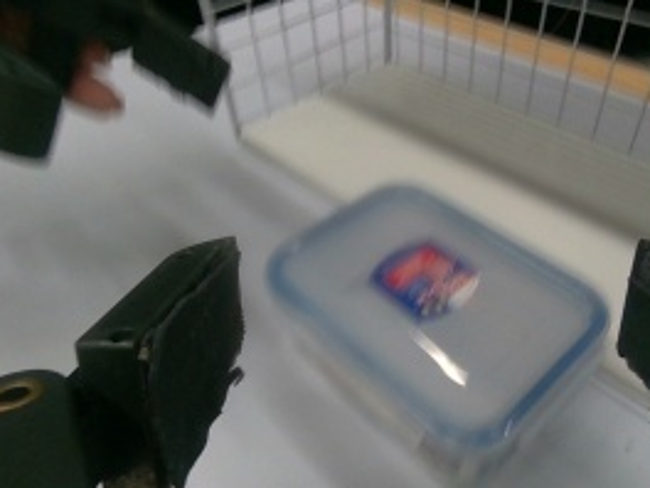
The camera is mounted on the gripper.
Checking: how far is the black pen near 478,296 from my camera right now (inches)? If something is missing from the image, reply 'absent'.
absent
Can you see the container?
yep
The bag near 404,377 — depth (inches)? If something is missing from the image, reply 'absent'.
absent
